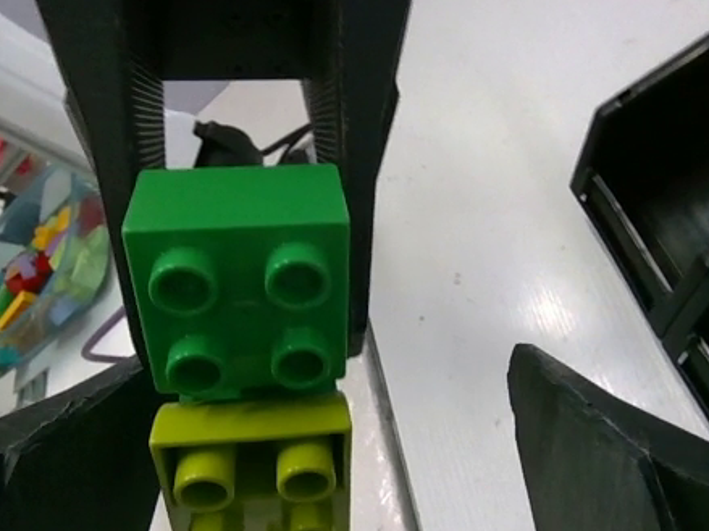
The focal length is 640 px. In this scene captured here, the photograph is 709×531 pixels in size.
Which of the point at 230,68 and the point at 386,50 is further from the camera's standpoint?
the point at 230,68

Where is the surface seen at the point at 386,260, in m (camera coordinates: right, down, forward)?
(0.027, -0.004, 0.534)

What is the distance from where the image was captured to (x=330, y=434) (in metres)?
0.106

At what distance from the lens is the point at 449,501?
412mm

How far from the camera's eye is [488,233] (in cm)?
47.5

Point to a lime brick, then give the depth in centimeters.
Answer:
[254, 505], 10.7 centimeters

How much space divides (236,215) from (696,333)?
0.290 meters

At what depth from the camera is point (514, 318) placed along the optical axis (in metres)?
0.432

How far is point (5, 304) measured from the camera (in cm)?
91.6

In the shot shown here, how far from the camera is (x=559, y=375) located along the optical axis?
11.6 centimetres

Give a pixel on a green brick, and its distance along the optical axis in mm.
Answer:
[238, 297], 92 mm

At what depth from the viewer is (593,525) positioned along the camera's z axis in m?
0.093

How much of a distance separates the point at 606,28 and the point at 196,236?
1.555 feet

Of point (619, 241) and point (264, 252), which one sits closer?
point (264, 252)

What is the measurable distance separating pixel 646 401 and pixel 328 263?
1.062 ft

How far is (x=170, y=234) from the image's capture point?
0.283 feet

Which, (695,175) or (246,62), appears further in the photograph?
(695,175)

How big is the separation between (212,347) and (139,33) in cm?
6.4

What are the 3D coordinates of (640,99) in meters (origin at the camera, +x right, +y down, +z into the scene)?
(0.158, -0.092, 0.347)
